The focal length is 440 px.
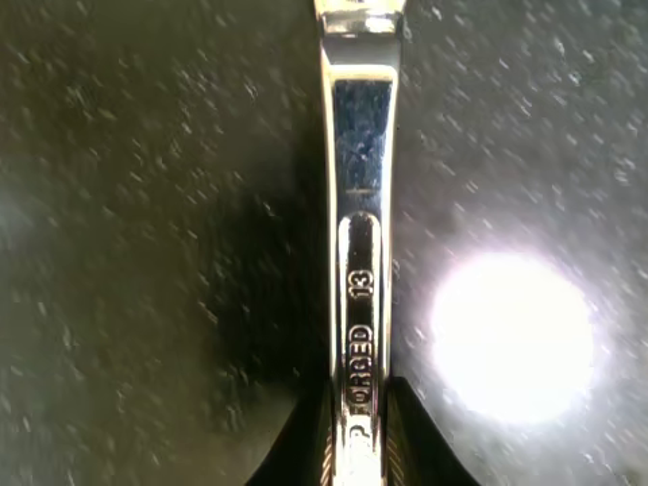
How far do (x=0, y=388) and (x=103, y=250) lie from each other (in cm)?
3.8

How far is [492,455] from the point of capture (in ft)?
0.327

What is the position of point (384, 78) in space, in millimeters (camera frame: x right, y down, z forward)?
(10, -28, 75)

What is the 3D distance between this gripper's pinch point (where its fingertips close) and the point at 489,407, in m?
0.032

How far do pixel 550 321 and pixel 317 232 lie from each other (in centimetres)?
5.6

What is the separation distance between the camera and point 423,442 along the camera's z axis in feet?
0.225

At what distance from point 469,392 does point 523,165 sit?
0.052m

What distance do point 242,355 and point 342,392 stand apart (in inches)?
0.94

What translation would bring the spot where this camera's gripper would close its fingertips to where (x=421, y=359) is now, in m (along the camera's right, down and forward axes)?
(0.016, -0.010, 0.000)

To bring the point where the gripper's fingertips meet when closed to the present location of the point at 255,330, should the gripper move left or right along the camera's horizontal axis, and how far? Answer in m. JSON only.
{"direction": "left", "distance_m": 0.020}

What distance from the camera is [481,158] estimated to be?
0.090 metres

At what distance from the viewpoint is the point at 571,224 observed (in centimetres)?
9.2

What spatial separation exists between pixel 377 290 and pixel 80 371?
2.64 inches

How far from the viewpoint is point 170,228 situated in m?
0.092

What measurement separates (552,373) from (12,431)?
4.76 inches

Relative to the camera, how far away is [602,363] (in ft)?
0.316

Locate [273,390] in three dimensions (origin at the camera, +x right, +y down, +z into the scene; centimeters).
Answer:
(-1.1, 3.3, 9.7)

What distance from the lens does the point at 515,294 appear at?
94 mm

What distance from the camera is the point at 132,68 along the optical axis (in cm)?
8.8

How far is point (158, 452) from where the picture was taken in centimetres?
9.9

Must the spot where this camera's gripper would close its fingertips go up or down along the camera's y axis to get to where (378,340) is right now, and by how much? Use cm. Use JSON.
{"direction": "up", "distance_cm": 1.7}

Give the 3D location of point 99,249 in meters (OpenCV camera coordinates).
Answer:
(-0.046, 0.001, 0.093)
